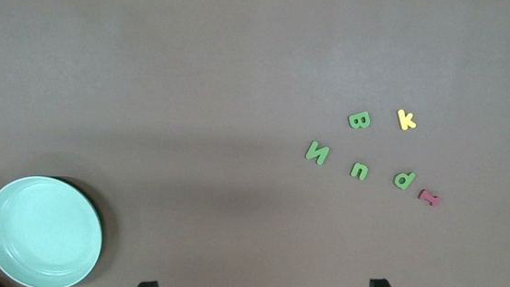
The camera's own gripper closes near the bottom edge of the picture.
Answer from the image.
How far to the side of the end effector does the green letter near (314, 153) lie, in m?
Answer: Right by 0.058 m.
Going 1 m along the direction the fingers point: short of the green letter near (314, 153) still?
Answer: No.
